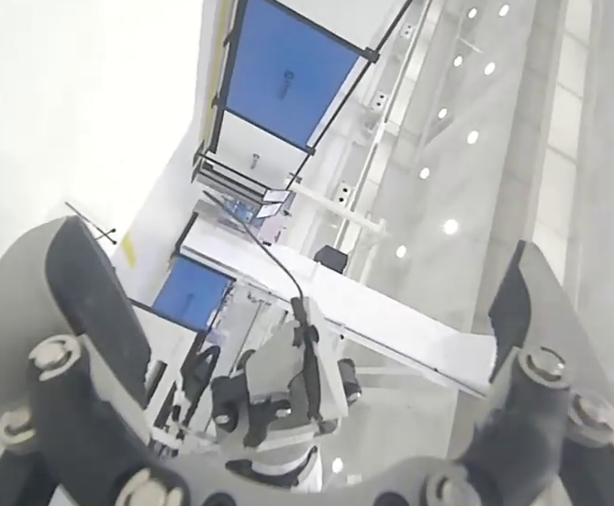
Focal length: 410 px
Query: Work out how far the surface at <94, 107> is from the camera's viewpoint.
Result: About 0.402 m
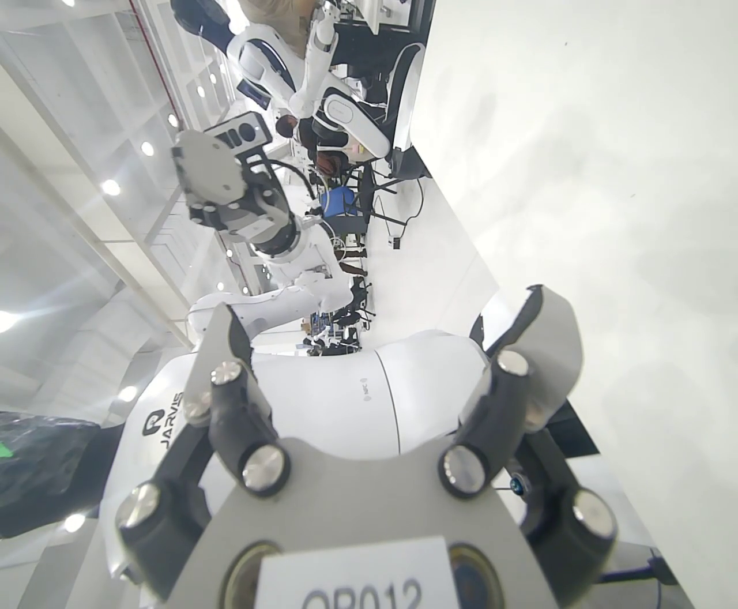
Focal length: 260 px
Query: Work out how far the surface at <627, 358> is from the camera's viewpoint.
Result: About 0.176 m
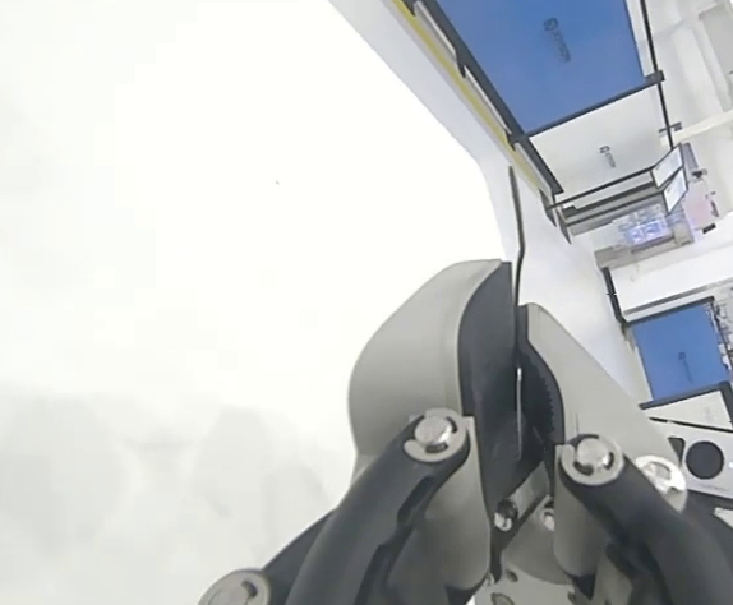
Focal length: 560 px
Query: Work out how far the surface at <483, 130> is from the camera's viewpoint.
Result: About 2.768 m
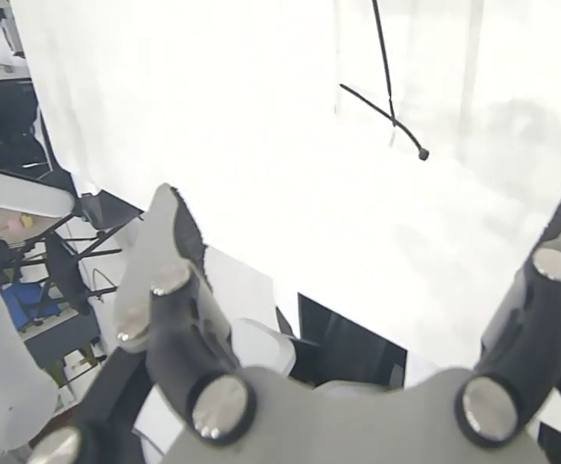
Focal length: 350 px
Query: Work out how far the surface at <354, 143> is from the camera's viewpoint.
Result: About 0.232 m
